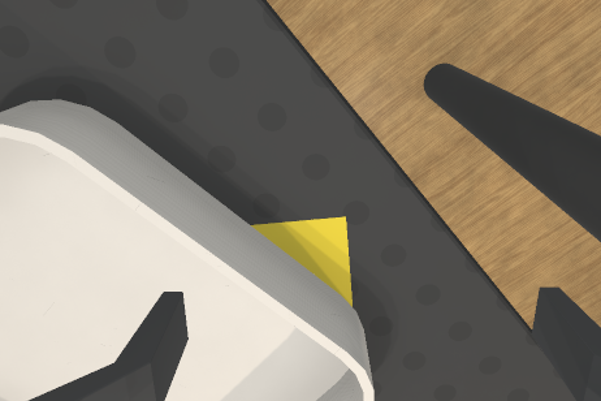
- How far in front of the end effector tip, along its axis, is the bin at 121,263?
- 16.2 cm.
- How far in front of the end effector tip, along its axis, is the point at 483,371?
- 17.0 cm.
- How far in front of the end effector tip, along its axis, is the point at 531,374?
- 17.1 cm.
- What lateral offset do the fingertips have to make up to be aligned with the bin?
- 12.6 cm to the left.
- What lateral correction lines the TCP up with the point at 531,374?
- 13.7 cm to the right.
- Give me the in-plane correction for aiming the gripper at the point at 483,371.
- 10.3 cm to the right; 16.9 cm down.
